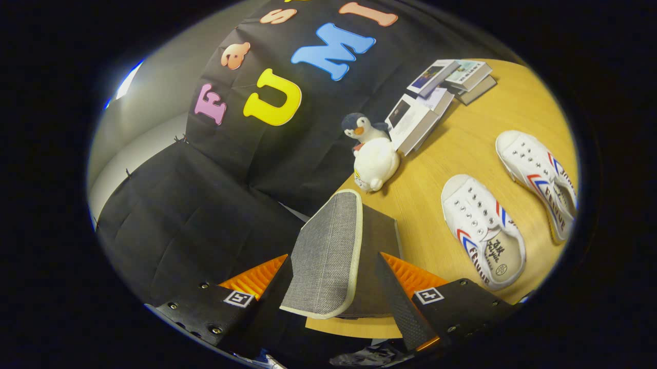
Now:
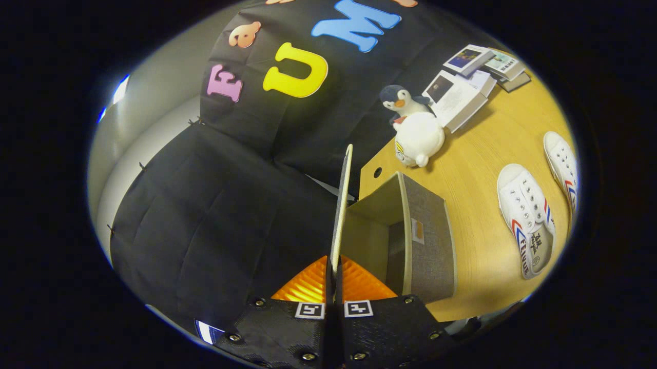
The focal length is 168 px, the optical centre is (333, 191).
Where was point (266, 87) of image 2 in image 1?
[245, 113]
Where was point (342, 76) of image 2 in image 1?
[314, 105]
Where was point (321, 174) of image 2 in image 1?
[292, 202]
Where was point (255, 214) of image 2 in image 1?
[227, 235]
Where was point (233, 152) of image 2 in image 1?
[212, 174]
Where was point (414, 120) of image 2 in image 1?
[371, 145]
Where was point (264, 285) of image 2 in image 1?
hidden
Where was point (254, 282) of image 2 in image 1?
hidden
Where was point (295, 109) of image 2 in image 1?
[270, 136]
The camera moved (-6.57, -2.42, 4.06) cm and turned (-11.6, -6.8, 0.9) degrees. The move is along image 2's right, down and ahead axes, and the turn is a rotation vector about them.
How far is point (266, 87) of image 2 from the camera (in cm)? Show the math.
Match in image 1: (245, 113)
Lens distortion: too large to triangulate
Depth by eye ≈ 66.6 cm
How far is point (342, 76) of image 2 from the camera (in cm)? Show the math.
Match in image 1: (314, 105)
Lens distortion: too large to triangulate
Depth by eye ≈ 58.4 cm
